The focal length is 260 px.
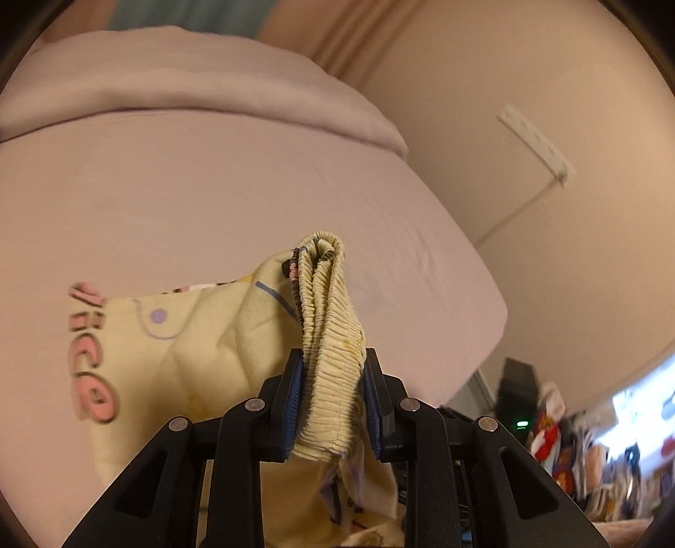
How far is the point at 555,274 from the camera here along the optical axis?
79.7cm

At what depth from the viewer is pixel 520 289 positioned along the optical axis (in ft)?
3.015

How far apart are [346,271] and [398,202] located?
0.322 metres

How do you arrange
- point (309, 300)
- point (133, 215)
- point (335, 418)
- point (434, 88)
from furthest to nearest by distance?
point (434, 88), point (133, 215), point (309, 300), point (335, 418)

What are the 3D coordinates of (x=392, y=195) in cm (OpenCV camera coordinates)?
(14.4, -23.5, 61.2)

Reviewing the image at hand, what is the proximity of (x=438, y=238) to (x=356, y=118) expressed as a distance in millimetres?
432

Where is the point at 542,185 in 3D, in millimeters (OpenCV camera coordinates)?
(865, -436, 771)

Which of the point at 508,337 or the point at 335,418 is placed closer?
the point at 335,418

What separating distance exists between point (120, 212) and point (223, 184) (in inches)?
6.45

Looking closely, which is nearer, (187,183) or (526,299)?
(187,183)

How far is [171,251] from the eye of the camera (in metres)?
0.251

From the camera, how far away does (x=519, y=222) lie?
2.870 feet

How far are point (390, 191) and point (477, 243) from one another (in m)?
0.645

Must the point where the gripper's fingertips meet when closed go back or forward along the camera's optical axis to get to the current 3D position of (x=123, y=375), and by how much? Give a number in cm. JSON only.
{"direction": "forward", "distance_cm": 2.6}

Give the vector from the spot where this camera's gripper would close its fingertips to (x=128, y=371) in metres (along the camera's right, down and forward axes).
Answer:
(-0.173, 0.034, 0.030)

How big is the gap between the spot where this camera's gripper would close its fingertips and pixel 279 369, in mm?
34

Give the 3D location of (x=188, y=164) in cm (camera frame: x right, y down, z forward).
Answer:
(-23.2, -19.9, 33.2)

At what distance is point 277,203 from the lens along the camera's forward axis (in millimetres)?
383

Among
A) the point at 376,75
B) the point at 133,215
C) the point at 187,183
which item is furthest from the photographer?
the point at 376,75

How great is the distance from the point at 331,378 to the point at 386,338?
25.7 centimetres

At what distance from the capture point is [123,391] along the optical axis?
0.496 ft

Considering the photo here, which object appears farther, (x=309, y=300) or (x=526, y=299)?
(x=526, y=299)

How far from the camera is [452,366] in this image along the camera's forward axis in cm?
38.8

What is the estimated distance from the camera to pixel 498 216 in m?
0.937

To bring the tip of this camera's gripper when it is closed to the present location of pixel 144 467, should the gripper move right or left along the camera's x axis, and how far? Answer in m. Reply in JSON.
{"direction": "left", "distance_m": 0.054}

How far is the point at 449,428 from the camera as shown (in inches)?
2.77

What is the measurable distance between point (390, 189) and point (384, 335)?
1.397 ft
